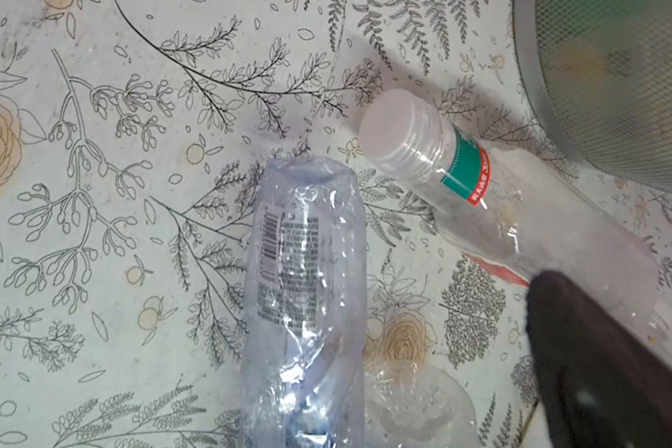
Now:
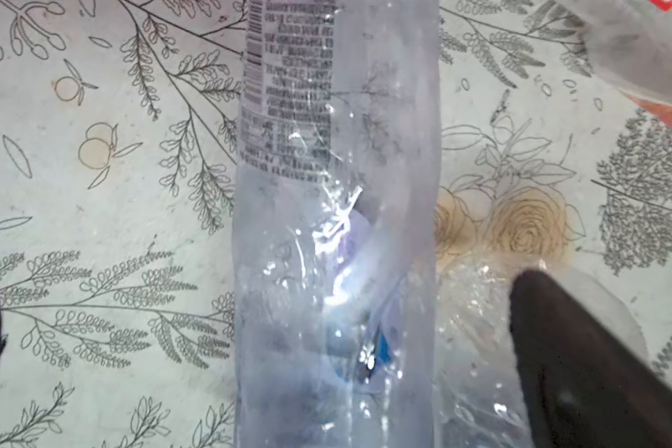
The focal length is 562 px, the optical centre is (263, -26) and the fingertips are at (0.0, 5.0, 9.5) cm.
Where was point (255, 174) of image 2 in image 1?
[272, 327]
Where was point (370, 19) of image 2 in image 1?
[333, 228]
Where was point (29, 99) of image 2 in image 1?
[111, 284]
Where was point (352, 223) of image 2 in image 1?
[325, 355]
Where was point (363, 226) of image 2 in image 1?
[330, 355]
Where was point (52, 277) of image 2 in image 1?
[114, 414]
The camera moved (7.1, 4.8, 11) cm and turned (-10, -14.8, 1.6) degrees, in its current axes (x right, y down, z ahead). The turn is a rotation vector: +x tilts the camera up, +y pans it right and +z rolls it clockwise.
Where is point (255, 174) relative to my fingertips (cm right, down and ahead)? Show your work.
Same point in image 1: (272, 327)
Lens distortion: small
With the camera's turn undone = (272, 327) rotated by (10, 14.8, -1.6) degrees = (422, 210)
Parallax in x = 422 - 255 = 167 px
Pixels from centre = 422 - 263 = 159 px
Depth = (focal length * move right - pixels from centre * move ahead) / parallax = (562 * 7.1 - 159 * 11) / 167 = (3990.2 - 1749) / 167 = 2241.2 / 167 = 13.4 cm
Right of the camera ≈ -0.2 cm
Down from the camera ≈ 4.5 cm
Offset = (right, down, depth) - fingertips = (-0.2, 4.5, 13.4) - (0.0, 5.0, 9.5) = (-0.2, -0.5, 3.9) cm
Between the fingers? no
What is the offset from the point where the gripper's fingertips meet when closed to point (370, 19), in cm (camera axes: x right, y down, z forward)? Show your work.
Same point in image 1: (333, 228)
Lens distortion: small
With the camera's turn undone = (333, 228) rotated by (10, 14.8, -1.6) degrees = (486, 126)
Parallax in x = 486 - 370 = 116 px
Pixels from centre = 486 - 263 = 223 px
Depth = (focal length * move right - pixels from centre * move ahead) / parallax = (562 * 7.1 - 223 * 11) / 116 = (3990.2 - 2453) / 116 = 1537.2 / 116 = 13.3 cm
Right of the camera = (x - centre x) * depth / focal length = (370 - 263) * 13.3 / 562 = 2.5 cm
Down from the camera = (y - centre y) * depth / focal length = (19 - (-26)) * 13.3 / 562 = 1.1 cm
Offset = (right, down, depth) - fingertips = (2.5, 1.1, 13.3) - (0.0, 5.0, 9.5) = (2.5, -3.9, 3.8) cm
Between the fingers? no
